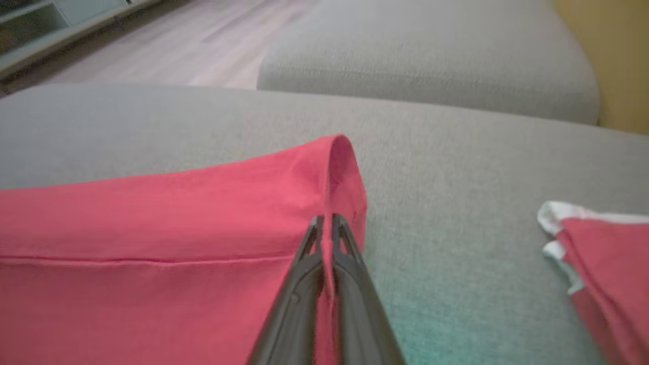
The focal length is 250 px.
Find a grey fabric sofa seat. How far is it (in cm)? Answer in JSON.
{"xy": [485, 55], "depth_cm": 34.6}
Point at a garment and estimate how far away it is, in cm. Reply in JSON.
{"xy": [598, 251], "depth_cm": 11.0}
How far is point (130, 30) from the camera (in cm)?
181.5
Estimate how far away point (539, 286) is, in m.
0.123
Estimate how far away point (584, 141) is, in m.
0.206
